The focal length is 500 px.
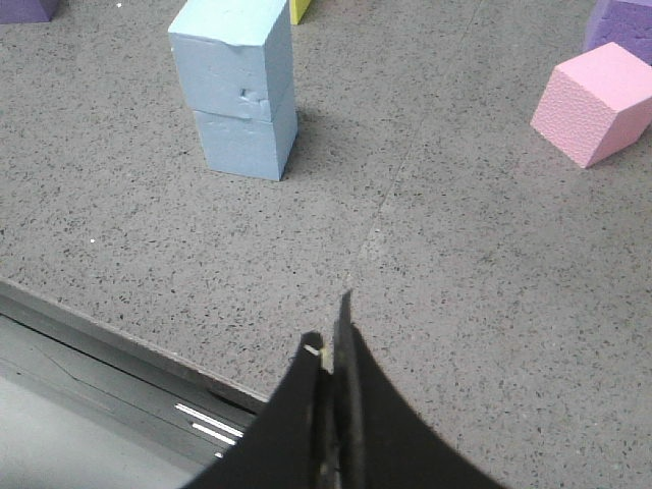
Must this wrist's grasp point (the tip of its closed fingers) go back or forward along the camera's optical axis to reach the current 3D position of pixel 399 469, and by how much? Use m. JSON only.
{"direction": "back", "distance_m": 0.052}

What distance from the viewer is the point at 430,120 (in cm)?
43.5

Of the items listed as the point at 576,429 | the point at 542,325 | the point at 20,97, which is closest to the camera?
the point at 576,429

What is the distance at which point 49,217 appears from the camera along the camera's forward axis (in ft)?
1.223

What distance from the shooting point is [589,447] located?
0.282 metres

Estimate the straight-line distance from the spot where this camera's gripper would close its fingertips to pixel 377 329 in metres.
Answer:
0.211

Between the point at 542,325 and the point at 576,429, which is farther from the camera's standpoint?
the point at 542,325

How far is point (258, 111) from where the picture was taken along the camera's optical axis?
1.113 feet

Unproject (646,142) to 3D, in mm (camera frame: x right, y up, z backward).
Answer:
(269, 75, -421)

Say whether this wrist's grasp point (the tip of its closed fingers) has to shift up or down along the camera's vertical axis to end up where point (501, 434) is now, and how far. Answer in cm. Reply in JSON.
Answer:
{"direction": "down", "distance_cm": 8.2}

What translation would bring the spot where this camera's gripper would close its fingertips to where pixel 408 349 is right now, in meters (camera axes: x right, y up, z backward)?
(0.050, -0.042, -0.199)

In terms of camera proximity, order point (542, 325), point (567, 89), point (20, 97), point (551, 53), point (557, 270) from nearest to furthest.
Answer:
point (542, 325) < point (557, 270) < point (567, 89) < point (20, 97) < point (551, 53)

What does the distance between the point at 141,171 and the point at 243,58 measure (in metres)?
0.146

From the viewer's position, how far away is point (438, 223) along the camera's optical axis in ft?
1.217

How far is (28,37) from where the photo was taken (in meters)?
0.499

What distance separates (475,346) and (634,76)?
0.239 meters

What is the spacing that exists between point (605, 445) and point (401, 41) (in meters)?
0.387

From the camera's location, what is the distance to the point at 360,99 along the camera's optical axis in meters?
0.451

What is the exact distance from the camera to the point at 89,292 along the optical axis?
0.338 meters

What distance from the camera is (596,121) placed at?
14.71 inches

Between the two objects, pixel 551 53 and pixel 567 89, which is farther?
pixel 551 53

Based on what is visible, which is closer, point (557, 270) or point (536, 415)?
point (536, 415)

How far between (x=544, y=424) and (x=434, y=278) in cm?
10.8

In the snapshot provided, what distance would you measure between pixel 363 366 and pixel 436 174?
0.323 m

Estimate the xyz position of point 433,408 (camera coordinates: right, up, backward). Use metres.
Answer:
(0.065, -0.102, -0.295)

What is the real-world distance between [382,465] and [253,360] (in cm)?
25.6

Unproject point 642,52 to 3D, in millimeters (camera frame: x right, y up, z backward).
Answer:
(294, 166, -465)
